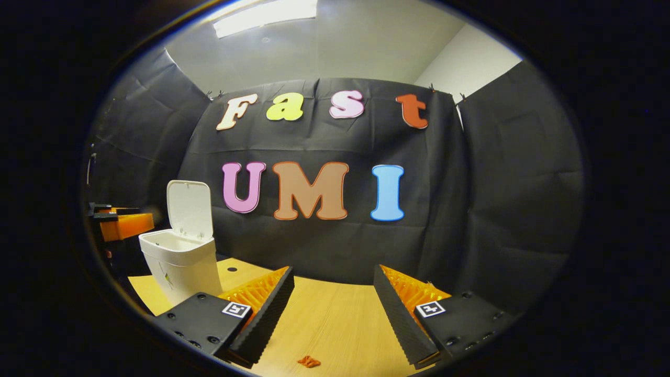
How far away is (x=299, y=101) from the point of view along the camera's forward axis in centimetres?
92.7

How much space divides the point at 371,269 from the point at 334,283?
19.7cm

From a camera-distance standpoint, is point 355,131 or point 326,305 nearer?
point 326,305

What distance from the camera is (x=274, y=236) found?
33.04 inches

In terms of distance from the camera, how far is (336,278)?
78.5cm

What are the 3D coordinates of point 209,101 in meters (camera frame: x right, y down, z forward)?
(-1.180, -1.145, 1.058)

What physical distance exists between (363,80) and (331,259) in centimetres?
132.9

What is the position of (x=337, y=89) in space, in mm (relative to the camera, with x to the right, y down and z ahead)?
(53, -872, 915)

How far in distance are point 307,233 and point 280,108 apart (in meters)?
0.90

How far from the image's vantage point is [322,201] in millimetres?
817

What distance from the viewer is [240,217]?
2.832 feet

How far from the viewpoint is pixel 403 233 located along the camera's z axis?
2.483ft

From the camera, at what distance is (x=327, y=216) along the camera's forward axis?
2.661ft

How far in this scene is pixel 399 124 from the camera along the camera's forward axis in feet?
2.71

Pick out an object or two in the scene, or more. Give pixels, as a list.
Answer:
- small orange scrap [309,361]

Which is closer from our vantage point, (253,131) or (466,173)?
(466,173)

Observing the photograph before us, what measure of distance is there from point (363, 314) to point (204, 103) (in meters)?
2.07

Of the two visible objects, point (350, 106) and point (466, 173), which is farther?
point (350, 106)
